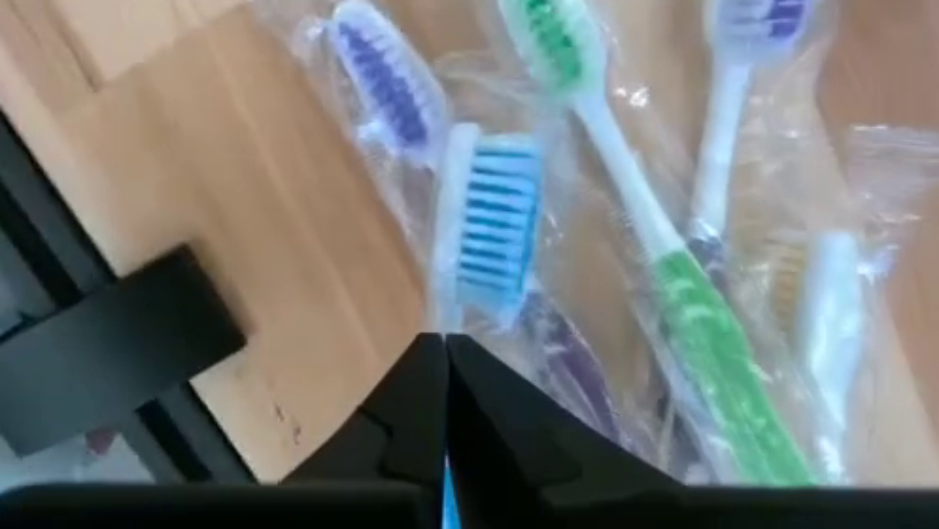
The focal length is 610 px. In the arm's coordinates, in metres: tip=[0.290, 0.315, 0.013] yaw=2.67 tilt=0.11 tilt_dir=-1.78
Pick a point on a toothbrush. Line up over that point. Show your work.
Toothbrush: at (546, 16)
Going straight down, the gripper lands at: (437, 320)
Error right in the picture: about 0.018 m
Error up in the picture: about 0.059 m
Picture right, in the arm's axes = (cos(yaw), sin(yaw)) = (cos(2.67), sin(2.67)) = (-0.891, 0.454)
Picture up, in the arm's axes = (-sin(yaw), cos(yaw)) = (-0.454, -0.891)
Move = error right * picture right + error up * picture up = 0.018 * (-0.891, 0.454) + 0.059 * (-0.454, -0.891) = (-0.043, -0.044) m
Target = tip + move = (0.290, 0.315) + (-0.043, -0.044) = (0.247, 0.271) m
Length of the move = sqrt((-0.043)^2 + (-0.044)^2) = 0.062 m
Lined up before the move (within 0.02 m)? 0.062 >= 0.02, so no
